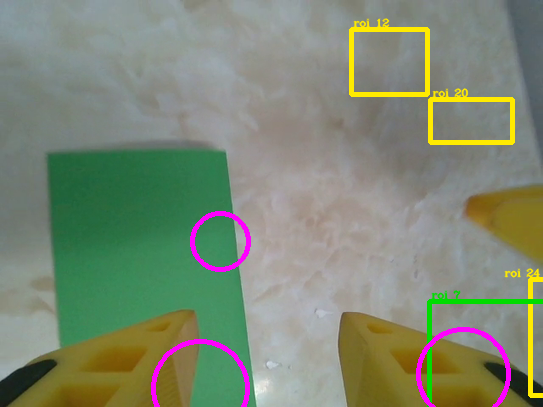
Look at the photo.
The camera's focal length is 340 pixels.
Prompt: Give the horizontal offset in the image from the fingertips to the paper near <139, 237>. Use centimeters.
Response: Left 7.3 cm.

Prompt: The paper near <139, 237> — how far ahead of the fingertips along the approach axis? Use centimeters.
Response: 9.2 cm.

